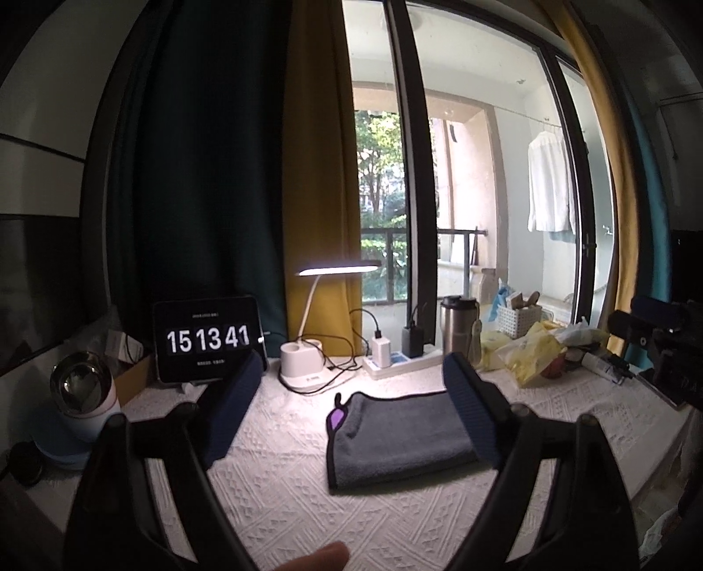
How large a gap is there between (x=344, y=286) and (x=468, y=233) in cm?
215.2

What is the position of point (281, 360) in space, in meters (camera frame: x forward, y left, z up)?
(0.543, 0.143, -0.162)

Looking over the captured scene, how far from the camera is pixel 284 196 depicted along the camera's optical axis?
536 mm

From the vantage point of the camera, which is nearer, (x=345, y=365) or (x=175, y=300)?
(x=175, y=300)

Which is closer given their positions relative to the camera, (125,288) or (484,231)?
(125,288)

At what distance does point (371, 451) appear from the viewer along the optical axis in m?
0.314

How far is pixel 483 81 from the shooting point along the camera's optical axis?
1.745 m

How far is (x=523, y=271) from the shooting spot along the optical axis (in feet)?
7.360

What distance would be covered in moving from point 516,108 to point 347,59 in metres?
2.414

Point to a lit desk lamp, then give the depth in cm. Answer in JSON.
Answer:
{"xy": [307, 369], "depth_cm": 55.1}

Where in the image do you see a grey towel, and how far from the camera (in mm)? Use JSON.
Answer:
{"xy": [395, 434], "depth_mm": 350}

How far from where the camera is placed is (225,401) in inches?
3.30

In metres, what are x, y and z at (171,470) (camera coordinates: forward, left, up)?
(0.048, 0.049, -0.051)

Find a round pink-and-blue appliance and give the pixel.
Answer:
(79, 413)

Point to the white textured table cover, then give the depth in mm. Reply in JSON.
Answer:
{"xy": [286, 496], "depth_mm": 239}

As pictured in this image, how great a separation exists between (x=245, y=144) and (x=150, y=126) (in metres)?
0.289

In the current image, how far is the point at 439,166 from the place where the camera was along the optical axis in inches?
106.30

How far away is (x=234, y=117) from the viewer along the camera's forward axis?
1.557ft

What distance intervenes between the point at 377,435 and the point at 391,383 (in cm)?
18.8

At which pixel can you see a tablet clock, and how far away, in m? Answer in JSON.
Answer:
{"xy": [206, 340], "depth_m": 0.514}

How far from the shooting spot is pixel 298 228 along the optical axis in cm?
54.6

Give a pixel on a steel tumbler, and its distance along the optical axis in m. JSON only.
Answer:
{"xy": [459, 330], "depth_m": 0.523}

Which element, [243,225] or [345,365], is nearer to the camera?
[243,225]
